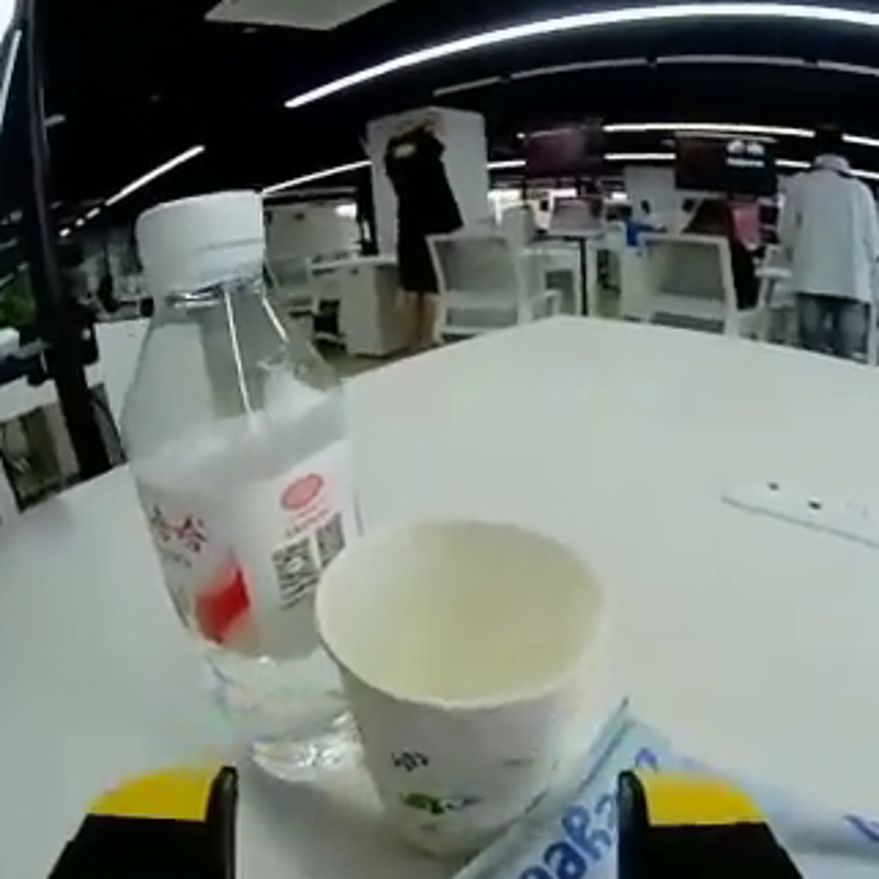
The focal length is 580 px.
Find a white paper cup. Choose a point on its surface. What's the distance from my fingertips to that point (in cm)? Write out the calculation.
Where the fingertips would meet: pixel (466, 759), depth ≈ 12.8 cm
White paper cup: pixel (499, 705), depth ≈ 10.6 cm
Ahead = object depth - fingertip depth = 10.6 - 12.8 = -2.2 cm
Right of the fingertips ≈ 0.4 cm
Down from the fingertips ≈ -2.1 cm
Straight-line distance = √(ahead² + right² + down²) = √((-2.2)² + 0.4² + (-2.1)²) = 3.1 cm
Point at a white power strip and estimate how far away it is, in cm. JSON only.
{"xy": [847, 518], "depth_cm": 29.1}
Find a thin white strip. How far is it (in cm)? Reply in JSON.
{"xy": [195, 149], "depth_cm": 444.0}
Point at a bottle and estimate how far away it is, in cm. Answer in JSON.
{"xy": [234, 417], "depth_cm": 12.7}
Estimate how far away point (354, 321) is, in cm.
412.3
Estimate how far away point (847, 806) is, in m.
0.135
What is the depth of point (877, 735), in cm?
15.6
